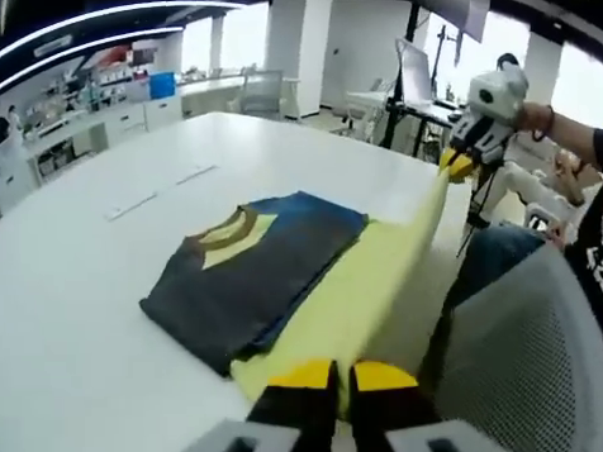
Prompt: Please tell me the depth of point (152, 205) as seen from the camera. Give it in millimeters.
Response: 491 mm.

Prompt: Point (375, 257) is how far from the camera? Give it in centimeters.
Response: 36.7 cm.

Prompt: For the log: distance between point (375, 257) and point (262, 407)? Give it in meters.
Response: 0.318 m.

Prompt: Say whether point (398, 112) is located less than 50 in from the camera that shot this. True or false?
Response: True.

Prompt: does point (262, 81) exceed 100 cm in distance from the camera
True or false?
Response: True.

